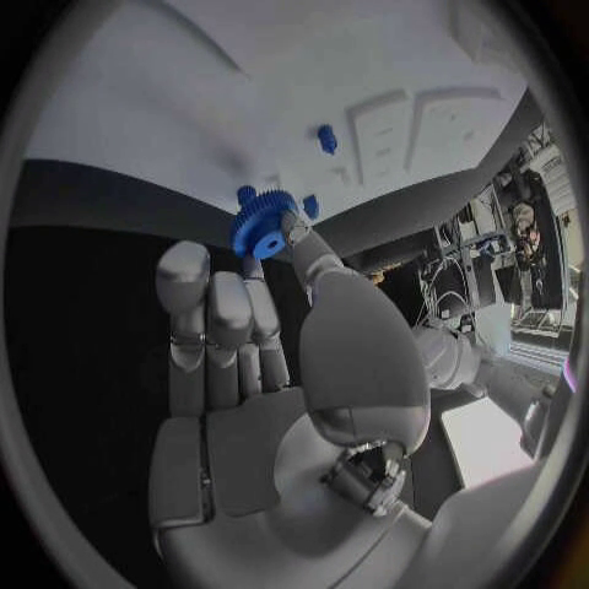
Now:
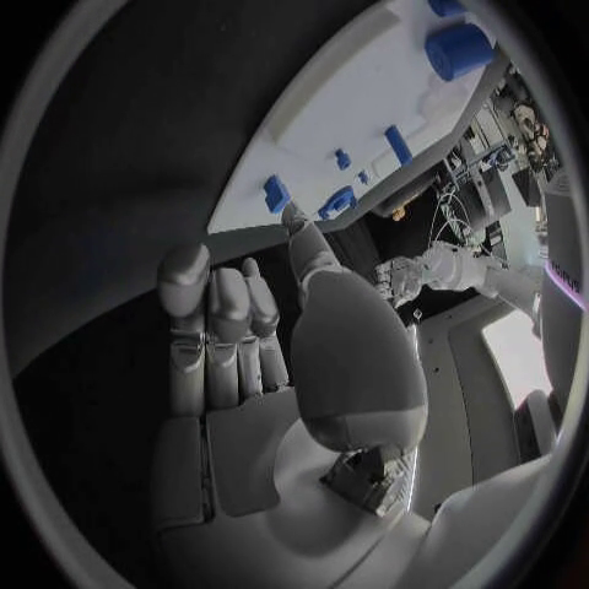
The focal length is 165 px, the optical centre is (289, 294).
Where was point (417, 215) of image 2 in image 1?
[394, 286]
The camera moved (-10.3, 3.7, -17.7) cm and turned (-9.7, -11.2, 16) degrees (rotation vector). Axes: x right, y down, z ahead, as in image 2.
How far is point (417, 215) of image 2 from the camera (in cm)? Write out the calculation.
Same point in image 1: (394, 286)
Lens distortion: too large to triangulate
Estimated depth ≈ 228.3 cm
